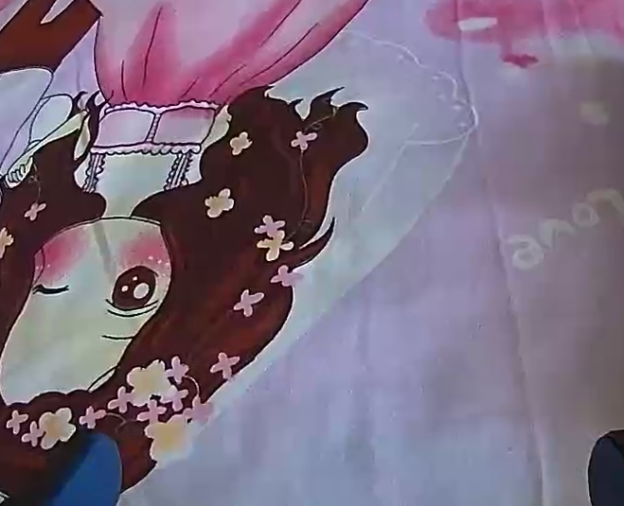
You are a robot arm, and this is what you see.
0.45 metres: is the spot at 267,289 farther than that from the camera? no
